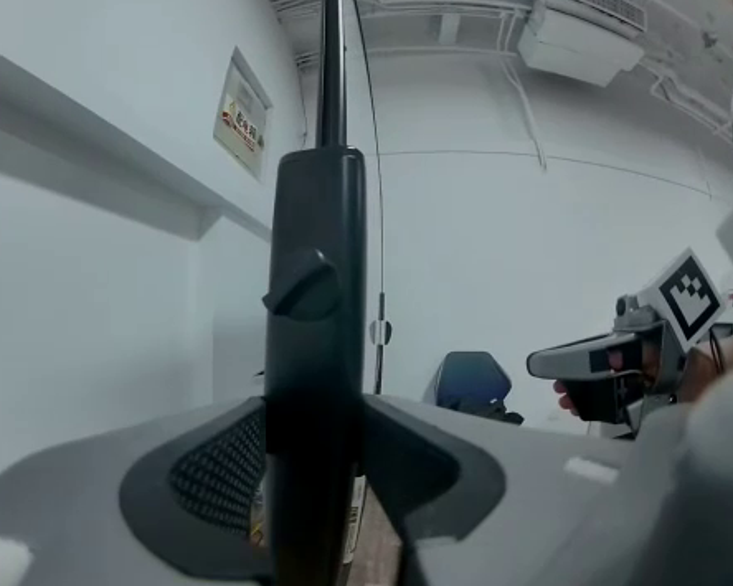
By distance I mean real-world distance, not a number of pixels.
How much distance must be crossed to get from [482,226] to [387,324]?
0.921 metres

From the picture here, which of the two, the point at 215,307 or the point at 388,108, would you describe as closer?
the point at 215,307

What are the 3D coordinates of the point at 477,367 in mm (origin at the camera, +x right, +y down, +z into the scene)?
(652, 428, 1411)

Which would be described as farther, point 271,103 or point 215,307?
point 271,103

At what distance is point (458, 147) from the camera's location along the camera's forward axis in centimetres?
162.2

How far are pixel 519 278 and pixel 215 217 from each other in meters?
1.779

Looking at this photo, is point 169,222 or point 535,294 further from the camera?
point 535,294

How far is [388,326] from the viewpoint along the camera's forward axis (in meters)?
1.381

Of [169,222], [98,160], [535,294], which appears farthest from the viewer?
[535,294]

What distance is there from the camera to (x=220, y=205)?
85.7 centimetres

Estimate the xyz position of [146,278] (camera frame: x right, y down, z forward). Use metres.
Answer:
(-0.699, -0.041, 0.605)

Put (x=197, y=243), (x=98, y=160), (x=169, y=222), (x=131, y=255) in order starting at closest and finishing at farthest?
(x=98, y=160)
(x=131, y=255)
(x=169, y=222)
(x=197, y=243)

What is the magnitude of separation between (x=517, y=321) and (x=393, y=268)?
2.891 feet

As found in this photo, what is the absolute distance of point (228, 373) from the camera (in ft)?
3.128

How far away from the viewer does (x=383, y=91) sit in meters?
1.652

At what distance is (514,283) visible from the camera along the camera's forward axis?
5.153 ft

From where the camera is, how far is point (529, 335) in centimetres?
154.8

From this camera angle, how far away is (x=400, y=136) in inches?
64.75

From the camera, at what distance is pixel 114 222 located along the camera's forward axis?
1.539 feet

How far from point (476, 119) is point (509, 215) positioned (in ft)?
2.556

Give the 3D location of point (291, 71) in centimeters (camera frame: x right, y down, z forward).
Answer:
(-49.4, -168.0, 142.3)

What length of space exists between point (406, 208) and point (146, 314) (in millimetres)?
1547

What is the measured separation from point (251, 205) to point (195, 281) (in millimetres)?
431
